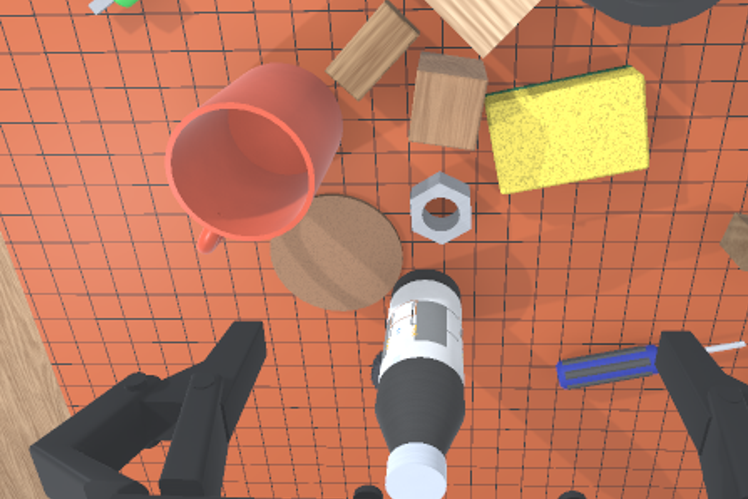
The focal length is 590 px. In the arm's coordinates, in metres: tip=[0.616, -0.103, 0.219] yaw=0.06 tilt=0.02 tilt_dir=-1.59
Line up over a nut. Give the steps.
Nut: pixel (435, 223)
Where the gripper would land: (453, 128)
Error right in the image ≈ -0.009 m
Error up in the image ≈ -0.081 m
Image right, in the arm's axes = (cos(yaw), sin(yaw)) = (cos(0.06), sin(0.06)) = (0.998, 0.060)
Image up, in the arm's axes = (-sin(yaw), cos(yaw)) = (-0.060, 0.998)
Move = error right × image right + error up × image up = -0.009 × (0.998, 0.060) + (-0.081) × (-0.060, 0.998) = (-0.004, -0.081) m
Goal = tip + move = (0.616, -0.103) + (-0.004, -0.081) = (0.612, -0.184) m
Distance to move = √((-0.004)² + (-0.081)²) = 0.081 m
Lined up before moving (within 0.02 m)? 0.081 ≥ 0.02, so no
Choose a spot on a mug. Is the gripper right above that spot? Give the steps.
Mug: pixel (253, 154)
Where the gripper would land: (453, 128)
Error right in the image ≈ -0.128 m
Error up in the image ≈ -0.036 m
Image right, in the arm's axes = (cos(yaw), sin(yaw)) = (cos(0.06), sin(0.06)) = (0.998, 0.060)
Image up, in the arm's axes = (-sin(yaw), cos(yaw)) = (-0.060, 0.998)
Move = error right × image right + error up × image up = -0.128 × (0.998, 0.060) + (-0.036) × (-0.060, 0.998) = (-0.126, -0.044) m
Goal = tip + move = (0.616, -0.103) + (-0.126, -0.044) = (0.490, -0.147) m
Distance to move = √((-0.126)² + (-0.044)²) = 0.133 m
Lined up (within 0.02 m)? 0.133 ≥ 0.02, so no
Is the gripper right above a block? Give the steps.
Block: pixel (447, 101)
Where the gripper would land: (453, 128)
Error right in the image ≈ -0.003 m
Error up in the image ≈ 0.015 m
Image right, in the arm's axes = (cos(yaw), sin(yaw)) = (cos(0.06), sin(0.06)) = (0.998, 0.060)
Image up, in the arm's axes = (-sin(yaw), cos(yaw)) = (-0.060, 0.998)
Move = error right × image right + error up × image up = -0.003 × (0.998, 0.060) + 0.015 × (-0.060, 0.998) = (-0.004, 0.015) m
Goal = tip + move = (0.616, -0.103) + (-0.004, 0.015) = (0.612, -0.088) m
Distance to move = √((-0.004)² + 0.015²) = 0.016 m
Lined up (within 0.02 m)? 0.016 < 0.02, so yes
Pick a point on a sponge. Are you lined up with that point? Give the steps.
Sponge: pixel (569, 129)
Where the gripper would land: (453, 128)
Error right in the image ≈ 0.069 m
Error up in the image ≈ -0.009 m
Image right, in the arm's axes = (cos(yaw), sin(yaw)) = (cos(0.06), sin(0.06)) = (0.998, 0.060)
Image up, in the arm's axes = (-sin(yaw), cos(yaw)) = (-0.060, 0.998)
Move = error right × image right + error up × image up = 0.069 × (0.998, 0.060) + (-0.009) × (-0.060, 0.998) = (0.069, -0.005) m
Goal = tip + move = (0.616, -0.103) + (0.069, -0.005) = (0.685, -0.108) m
Distance to move = √(0.069² + (-0.005)²) = 0.069 m
Lined up (within 0.02 m)? 0.069 ≥ 0.02, so no
